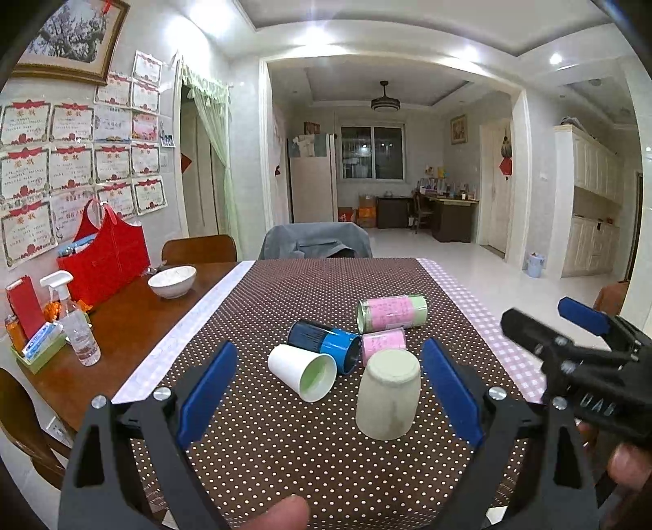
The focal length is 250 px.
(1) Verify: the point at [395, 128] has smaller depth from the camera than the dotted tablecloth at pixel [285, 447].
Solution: No.
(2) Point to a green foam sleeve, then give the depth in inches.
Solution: This photo doesn't show any green foam sleeve.
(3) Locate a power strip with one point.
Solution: I can't see the power strip here.
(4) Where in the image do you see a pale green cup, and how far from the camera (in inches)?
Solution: [388, 395], 9 in
